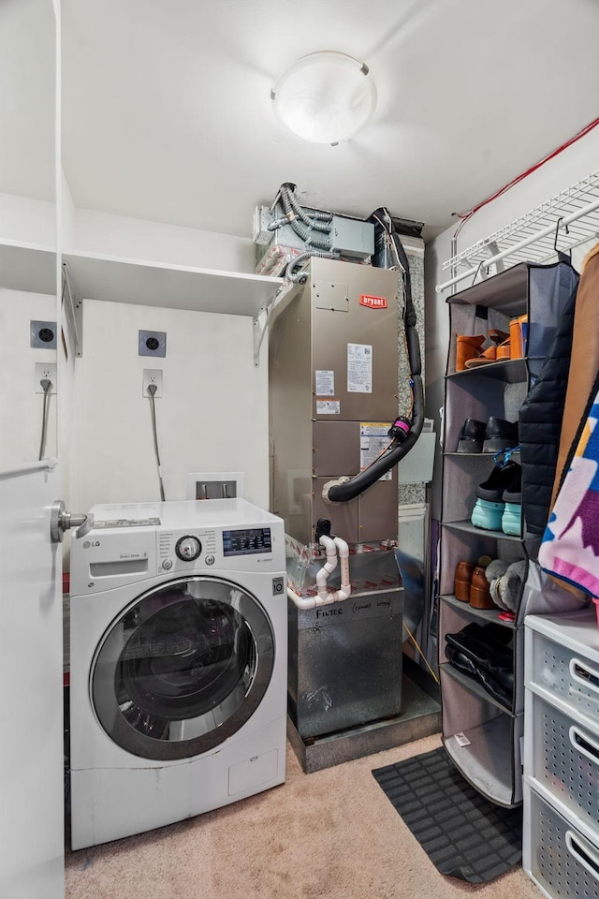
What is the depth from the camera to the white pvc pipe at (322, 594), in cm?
178.4
